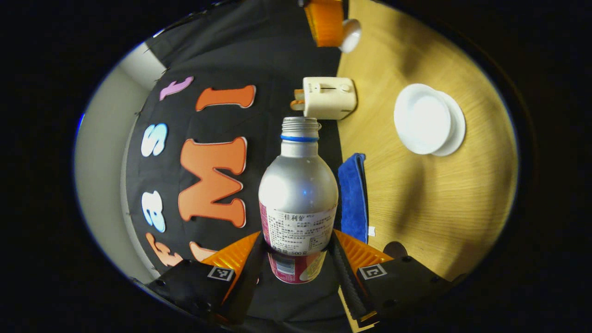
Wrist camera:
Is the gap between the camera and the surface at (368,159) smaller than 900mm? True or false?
true
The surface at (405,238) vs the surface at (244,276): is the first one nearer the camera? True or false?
false
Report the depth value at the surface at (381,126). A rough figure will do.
about 291mm
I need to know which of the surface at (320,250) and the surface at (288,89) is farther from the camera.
the surface at (288,89)
